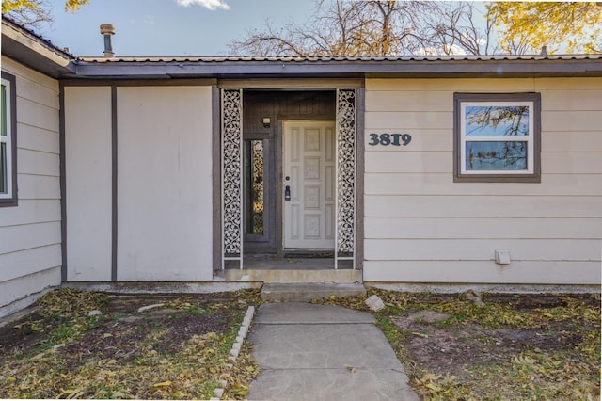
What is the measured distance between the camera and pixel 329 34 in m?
12.5

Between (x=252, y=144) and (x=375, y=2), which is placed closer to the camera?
(x=252, y=144)

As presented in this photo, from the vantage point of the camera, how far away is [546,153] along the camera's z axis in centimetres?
474

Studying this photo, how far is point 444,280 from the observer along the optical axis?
4855 millimetres

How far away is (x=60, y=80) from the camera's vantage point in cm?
479

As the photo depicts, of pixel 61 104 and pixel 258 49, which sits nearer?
pixel 61 104

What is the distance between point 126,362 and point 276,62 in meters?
3.29

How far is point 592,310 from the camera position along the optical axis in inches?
164

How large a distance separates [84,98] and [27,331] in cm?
272

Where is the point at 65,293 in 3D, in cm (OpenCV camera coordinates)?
(-273, 107, 459)

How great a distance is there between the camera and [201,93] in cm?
482

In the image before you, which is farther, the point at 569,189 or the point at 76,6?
the point at 76,6

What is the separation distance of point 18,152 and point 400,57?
4196 mm

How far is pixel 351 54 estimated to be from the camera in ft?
40.4

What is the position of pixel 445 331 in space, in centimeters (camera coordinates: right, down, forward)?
(132, 120, 362)

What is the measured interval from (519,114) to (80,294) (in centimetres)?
563

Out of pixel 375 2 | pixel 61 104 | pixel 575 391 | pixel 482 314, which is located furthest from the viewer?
pixel 375 2

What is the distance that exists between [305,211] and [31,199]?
12.0 feet

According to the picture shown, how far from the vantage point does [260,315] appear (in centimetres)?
406

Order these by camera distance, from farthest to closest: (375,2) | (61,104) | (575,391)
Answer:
(375,2) > (61,104) > (575,391)

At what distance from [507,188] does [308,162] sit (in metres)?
2.91

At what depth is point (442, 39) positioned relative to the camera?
12.2 metres

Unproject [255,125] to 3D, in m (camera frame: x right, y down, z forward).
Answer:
(-0.73, -1.20, 6.38)
